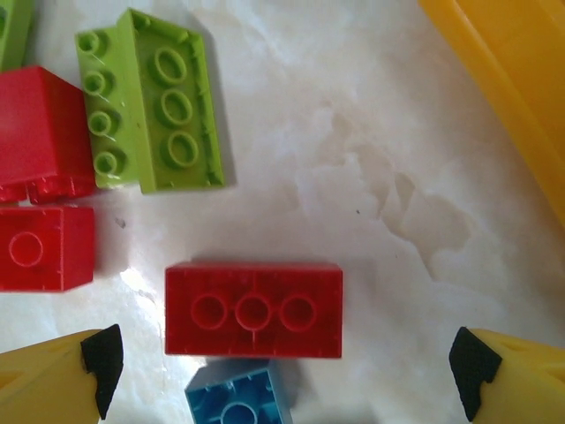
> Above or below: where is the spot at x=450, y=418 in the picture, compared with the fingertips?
Below
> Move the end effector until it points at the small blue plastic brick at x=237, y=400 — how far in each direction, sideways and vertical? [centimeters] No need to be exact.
Left by 2 cm, down by 4 cm
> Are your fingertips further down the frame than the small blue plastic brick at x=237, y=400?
No
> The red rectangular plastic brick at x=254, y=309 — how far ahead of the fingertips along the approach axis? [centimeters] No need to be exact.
3 cm
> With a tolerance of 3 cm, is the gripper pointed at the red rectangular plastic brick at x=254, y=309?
Yes
